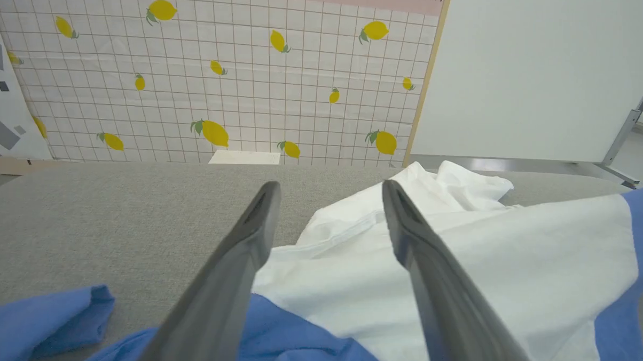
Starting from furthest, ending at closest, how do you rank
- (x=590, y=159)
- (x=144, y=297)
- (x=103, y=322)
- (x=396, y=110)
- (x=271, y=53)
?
(x=590, y=159) > (x=396, y=110) > (x=271, y=53) > (x=144, y=297) > (x=103, y=322)

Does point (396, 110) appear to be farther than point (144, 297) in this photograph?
Yes

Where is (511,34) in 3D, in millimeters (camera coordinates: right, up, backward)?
(725, 560, -963)

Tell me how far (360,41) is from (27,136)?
1.16 metres

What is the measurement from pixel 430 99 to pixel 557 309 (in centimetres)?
100.7

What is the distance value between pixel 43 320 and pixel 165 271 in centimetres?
8.8

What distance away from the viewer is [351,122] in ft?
2.99

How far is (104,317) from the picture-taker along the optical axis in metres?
0.19

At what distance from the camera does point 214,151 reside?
0.94 metres

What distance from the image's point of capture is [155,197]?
0.32 meters

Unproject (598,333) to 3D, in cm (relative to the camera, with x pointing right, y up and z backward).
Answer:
(22.0, -12.3, -19.9)

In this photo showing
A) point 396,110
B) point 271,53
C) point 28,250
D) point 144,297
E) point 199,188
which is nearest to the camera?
point 144,297

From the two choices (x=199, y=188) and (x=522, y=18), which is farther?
(x=522, y=18)

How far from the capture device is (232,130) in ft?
2.94

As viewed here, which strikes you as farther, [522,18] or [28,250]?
[522,18]

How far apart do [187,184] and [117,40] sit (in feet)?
2.25

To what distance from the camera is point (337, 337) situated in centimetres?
19.4

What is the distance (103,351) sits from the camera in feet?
0.55

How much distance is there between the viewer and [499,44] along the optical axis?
980mm

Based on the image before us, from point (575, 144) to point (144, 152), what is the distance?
6.288ft

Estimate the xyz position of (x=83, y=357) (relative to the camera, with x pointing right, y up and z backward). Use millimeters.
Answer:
(-160, -119, -169)

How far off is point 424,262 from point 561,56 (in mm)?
1429

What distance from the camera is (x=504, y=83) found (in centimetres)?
106.2
